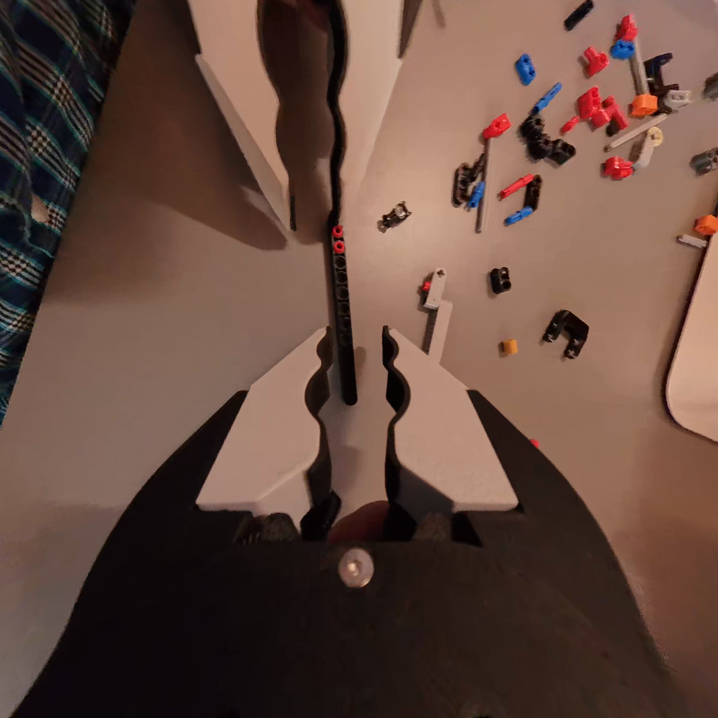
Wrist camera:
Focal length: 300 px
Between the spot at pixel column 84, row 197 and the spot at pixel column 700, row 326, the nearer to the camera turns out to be the spot at pixel column 84, row 197.
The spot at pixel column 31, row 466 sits 14 centimetres from the camera.
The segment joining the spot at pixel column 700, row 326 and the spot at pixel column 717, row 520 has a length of 15 centimetres.
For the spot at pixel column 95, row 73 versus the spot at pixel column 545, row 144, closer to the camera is the spot at pixel column 95, row 73.
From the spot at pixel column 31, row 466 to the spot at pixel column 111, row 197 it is 13 centimetres.
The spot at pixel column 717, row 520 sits 24 centimetres from the camera.
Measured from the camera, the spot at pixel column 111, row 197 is 14 centimetres away.
